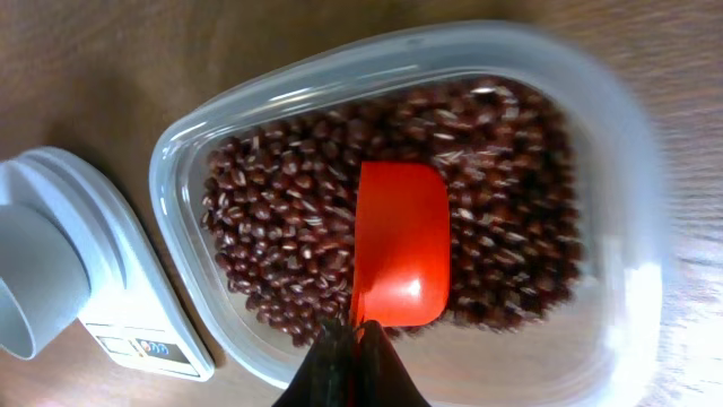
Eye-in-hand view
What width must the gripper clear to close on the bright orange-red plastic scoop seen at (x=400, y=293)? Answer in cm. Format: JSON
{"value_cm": 3.0}

